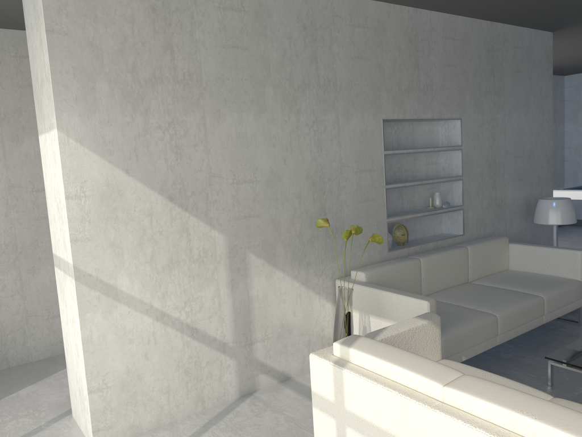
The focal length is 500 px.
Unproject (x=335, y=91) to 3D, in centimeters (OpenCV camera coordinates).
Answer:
(30, -86, 340)

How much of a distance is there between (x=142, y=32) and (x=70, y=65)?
419 millimetres

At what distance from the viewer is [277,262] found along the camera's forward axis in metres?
3.21

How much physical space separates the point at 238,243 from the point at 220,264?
17 centimetres

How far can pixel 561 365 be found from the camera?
2908 mm

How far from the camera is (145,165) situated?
2.68m

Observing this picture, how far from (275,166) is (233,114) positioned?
1.38 feet

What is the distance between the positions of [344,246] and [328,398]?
155 cm

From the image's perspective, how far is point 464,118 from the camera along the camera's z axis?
4235 mm

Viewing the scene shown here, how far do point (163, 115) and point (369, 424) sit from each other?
184cm

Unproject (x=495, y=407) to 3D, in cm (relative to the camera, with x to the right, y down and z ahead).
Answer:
(62, 57, 153)

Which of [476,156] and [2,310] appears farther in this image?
[476,156]

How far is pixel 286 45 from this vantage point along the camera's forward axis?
124 inches

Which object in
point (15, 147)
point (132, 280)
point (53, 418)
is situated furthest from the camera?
point (15, 147)

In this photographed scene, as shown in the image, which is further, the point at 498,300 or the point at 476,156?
the point at 476,156

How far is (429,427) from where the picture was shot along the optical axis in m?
1.67

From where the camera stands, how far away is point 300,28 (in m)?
3.21

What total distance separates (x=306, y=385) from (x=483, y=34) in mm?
3257

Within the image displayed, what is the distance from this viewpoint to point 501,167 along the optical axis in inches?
181

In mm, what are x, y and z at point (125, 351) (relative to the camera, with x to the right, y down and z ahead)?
(-878, 703, 2671)

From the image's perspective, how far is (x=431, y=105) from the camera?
398cm

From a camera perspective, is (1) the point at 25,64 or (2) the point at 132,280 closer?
(2) the point at 132,280

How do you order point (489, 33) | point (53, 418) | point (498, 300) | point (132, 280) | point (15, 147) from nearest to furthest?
point (132, 280) < point (53, 418) < point (498, 300) < point (15, 147) < point (489, 33)
